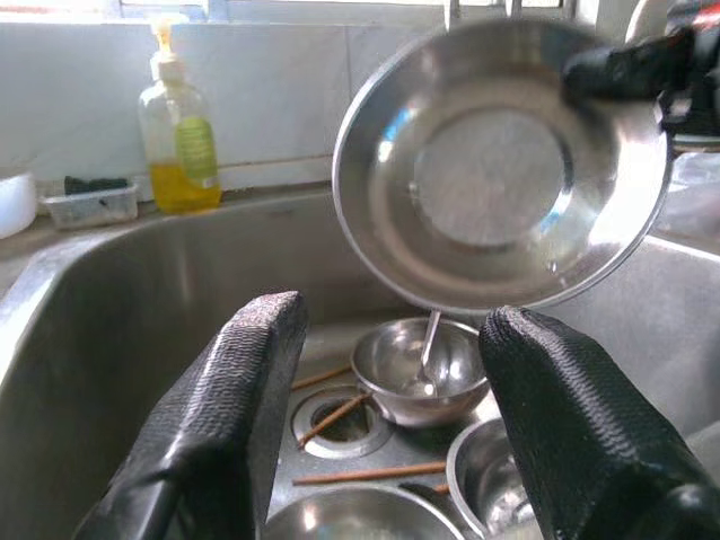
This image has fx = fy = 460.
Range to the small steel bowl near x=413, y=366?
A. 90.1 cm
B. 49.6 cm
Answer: B. 49.6 cm
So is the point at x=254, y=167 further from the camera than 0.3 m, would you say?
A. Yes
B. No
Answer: A. Yes
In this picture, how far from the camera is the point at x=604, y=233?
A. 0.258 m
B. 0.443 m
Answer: A. 0.258 m
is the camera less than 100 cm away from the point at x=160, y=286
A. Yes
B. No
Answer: A. Yes
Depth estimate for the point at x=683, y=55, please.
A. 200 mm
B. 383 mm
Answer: A. 200 mm
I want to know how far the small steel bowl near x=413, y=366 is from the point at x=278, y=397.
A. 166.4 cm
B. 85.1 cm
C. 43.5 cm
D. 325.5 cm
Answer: C. 43.5 cm
